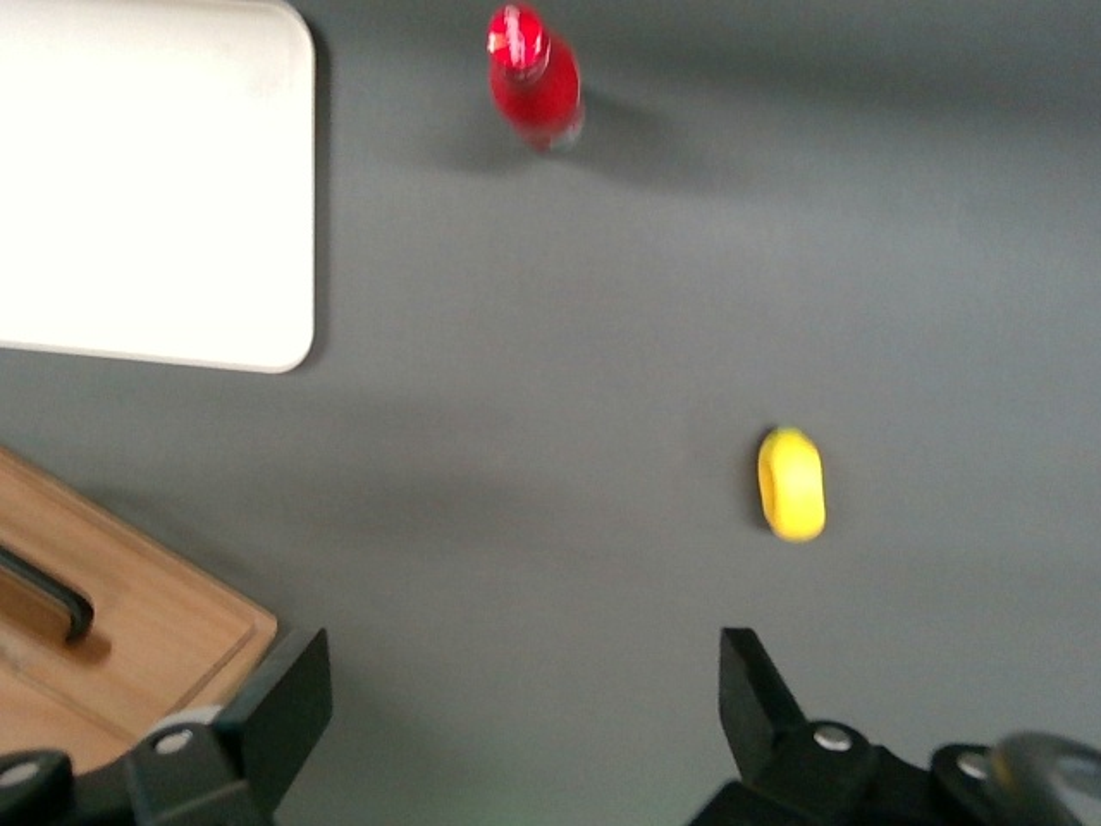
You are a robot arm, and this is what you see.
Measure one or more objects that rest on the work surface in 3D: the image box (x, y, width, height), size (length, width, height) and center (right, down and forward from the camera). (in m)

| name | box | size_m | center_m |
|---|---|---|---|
| yellow block | [759, 428, 67, 114] | [0.080, 0.042, 0.053] | [0.180, 0.052, 0.504] |

